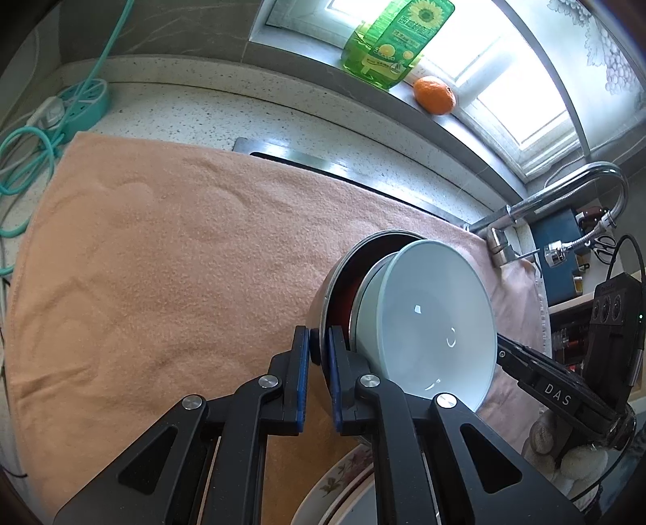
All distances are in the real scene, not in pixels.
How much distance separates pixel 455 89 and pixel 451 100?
0.126m

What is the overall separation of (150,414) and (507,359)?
24.9 cm

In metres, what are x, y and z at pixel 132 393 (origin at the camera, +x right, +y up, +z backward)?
(-0.122, -0.083, -0.114)

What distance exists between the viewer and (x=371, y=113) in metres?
0.315

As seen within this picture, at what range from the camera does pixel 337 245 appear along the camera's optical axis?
21.8 cm

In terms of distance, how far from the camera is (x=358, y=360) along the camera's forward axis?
0.093 m

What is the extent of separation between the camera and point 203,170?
0.614 ft

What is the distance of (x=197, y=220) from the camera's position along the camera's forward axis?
17.2 cm

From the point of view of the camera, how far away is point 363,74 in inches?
10.44

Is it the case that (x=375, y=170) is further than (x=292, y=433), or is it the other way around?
(x=375, y=170)

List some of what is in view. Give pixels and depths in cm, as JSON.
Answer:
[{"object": "steel bowl", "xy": [343, 278], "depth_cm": 13.4}, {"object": "pale blue ceramic bowl", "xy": [432, 323], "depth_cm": 14.1}, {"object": "peach-coloured towel", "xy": [169, 258], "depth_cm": 15.3}]

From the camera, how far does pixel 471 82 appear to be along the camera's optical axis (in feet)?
1.044

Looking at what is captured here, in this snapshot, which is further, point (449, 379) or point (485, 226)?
point (485, 226)

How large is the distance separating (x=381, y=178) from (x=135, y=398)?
0.375 m

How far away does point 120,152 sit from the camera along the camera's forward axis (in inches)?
6.09

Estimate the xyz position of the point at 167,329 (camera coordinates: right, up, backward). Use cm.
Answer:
(-9.9, -4.0, -13.8)

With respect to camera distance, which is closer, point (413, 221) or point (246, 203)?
point (246, 203)

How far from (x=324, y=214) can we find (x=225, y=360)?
15.0 centimetres
